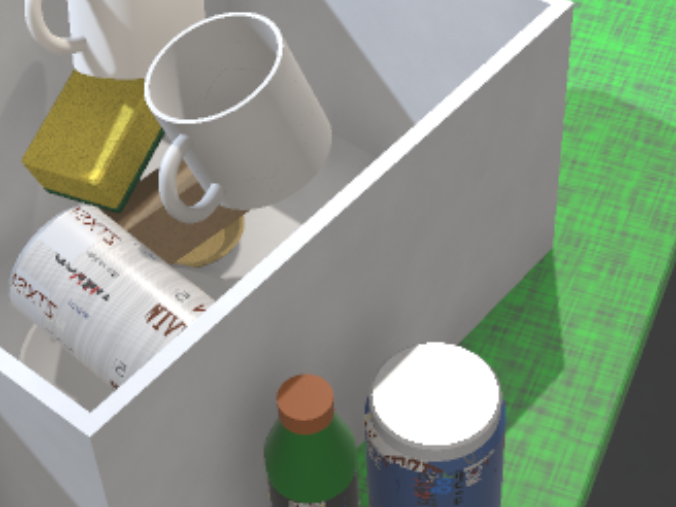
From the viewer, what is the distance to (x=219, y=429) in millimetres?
849

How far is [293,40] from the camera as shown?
114.9 cm

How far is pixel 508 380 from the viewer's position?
103.5 cm

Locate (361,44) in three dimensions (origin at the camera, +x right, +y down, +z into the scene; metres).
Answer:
(0.016, -0.145, 1.097)

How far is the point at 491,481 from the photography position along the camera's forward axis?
3.007 feet

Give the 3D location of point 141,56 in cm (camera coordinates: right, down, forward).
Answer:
(-11.9, -11.9, 96.0)

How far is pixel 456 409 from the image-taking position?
0.89 m

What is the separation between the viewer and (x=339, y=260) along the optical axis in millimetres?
864

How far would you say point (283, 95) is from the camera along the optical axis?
0.90m

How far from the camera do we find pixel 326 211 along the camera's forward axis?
33.08 inches

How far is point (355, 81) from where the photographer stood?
1.13 metres
